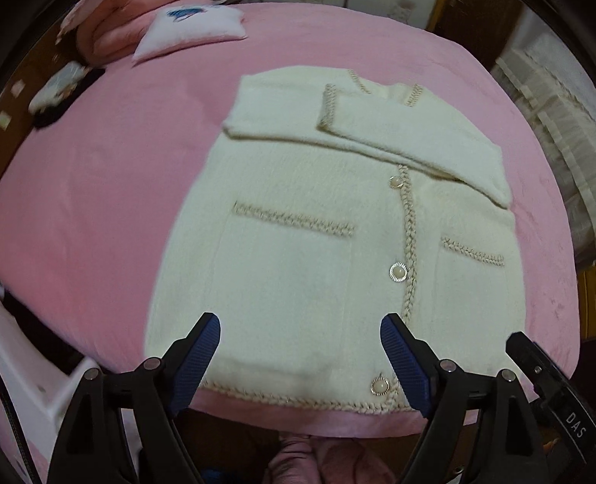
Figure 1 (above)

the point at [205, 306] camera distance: 24.3 centimeters
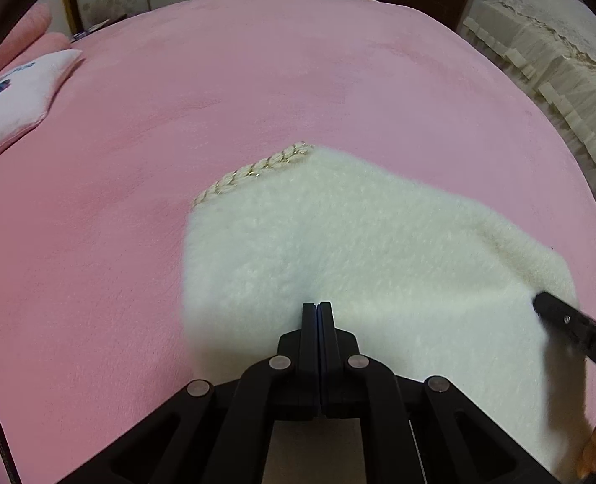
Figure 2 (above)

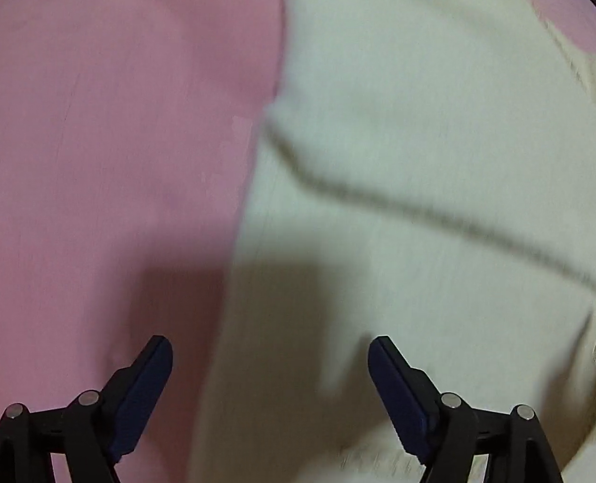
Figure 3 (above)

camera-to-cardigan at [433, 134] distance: 12.5 centimeters
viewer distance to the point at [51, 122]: 13.9 centimeters
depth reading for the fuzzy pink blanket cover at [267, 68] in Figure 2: 27.1 centimeters
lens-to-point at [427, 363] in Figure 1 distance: 7.3 centimeters
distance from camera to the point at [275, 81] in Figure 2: 25.7 centimeters
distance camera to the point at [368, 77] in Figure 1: 43.8 centimeters
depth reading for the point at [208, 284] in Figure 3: 13.4 centimeters
